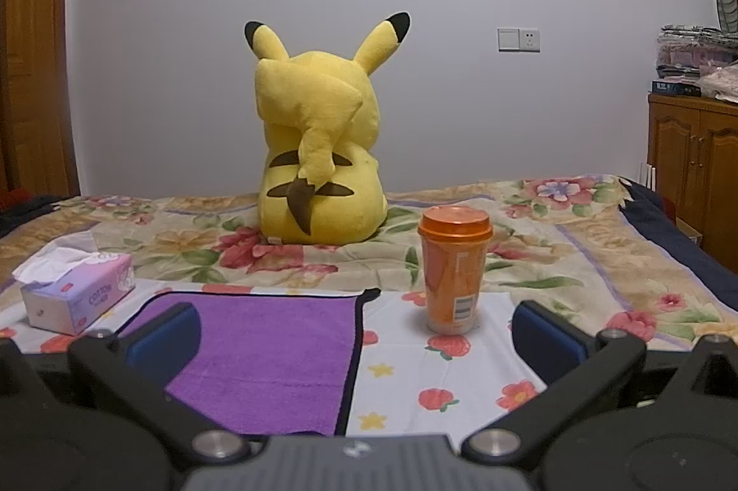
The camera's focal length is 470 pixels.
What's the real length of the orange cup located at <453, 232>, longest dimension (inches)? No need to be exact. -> 6 inches.
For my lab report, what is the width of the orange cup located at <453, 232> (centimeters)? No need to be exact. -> 7 centimeters.
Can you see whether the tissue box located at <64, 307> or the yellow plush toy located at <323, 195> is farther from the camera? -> The yellow plush toy.
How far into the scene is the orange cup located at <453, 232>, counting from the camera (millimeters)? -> 485 millimeters.
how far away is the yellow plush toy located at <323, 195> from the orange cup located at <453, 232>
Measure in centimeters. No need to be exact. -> 39 centimeters.
